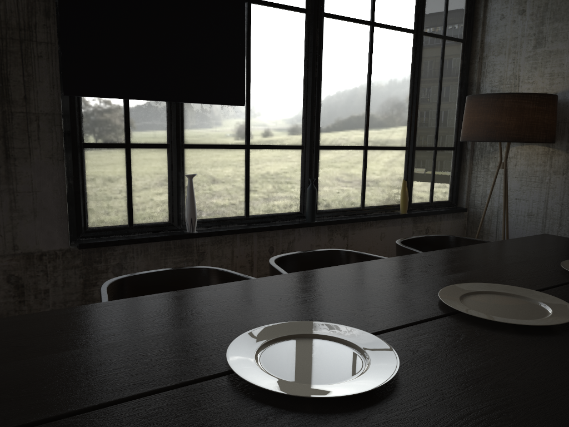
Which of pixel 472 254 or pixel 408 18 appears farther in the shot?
pixel 408 18

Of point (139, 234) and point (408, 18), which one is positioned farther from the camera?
point (408, 18)

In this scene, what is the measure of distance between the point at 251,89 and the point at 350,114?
38.4 inches

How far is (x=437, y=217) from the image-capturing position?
4.88m

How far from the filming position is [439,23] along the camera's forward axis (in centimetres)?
459

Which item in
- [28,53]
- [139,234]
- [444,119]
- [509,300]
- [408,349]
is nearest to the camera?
[408,349]

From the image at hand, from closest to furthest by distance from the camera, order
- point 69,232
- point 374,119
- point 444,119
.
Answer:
point 69,232 → point 374,119 → point 444,119

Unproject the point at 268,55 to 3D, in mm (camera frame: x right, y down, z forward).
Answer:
(-119, -1303, 3689)

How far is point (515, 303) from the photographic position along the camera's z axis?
6.86ft

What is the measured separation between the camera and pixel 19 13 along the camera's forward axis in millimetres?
2707

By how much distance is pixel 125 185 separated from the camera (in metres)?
3.28

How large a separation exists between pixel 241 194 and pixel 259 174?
215 millimetres

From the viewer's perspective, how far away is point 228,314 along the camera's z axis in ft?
6.22

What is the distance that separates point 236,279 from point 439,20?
3.47 metres

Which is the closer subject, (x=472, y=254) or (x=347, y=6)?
(x=472, y=254)

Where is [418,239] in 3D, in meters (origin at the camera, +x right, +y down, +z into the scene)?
(0.97, 0.08, 3.56)

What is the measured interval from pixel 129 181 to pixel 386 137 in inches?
92.7

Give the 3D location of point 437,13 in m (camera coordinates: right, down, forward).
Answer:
(1.42, -2.00, 4.56)

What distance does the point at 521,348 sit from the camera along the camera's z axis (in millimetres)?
1646

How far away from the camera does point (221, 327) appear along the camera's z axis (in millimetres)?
1767

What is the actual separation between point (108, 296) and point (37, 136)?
121 centimetres

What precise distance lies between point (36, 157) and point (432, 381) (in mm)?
2521

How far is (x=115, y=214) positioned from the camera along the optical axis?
3273 millimetres
